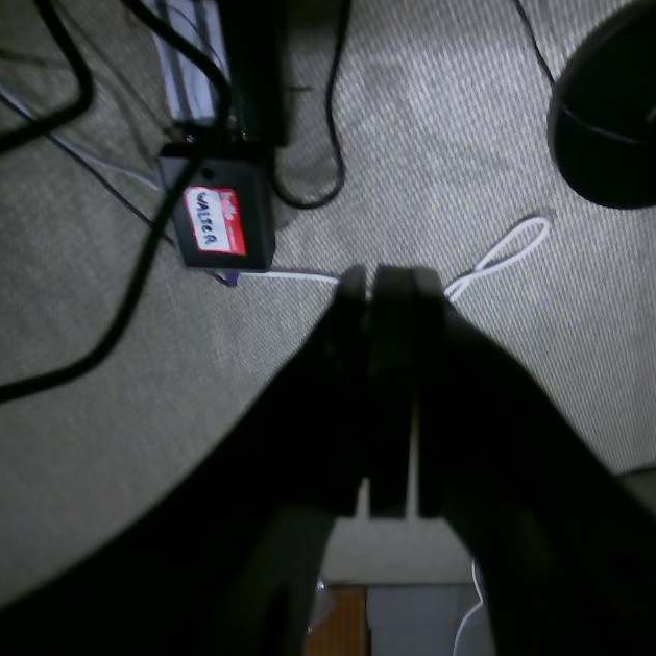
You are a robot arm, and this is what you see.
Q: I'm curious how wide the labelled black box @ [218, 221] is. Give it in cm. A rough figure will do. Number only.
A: 10
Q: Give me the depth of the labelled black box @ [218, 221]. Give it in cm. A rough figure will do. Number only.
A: 59
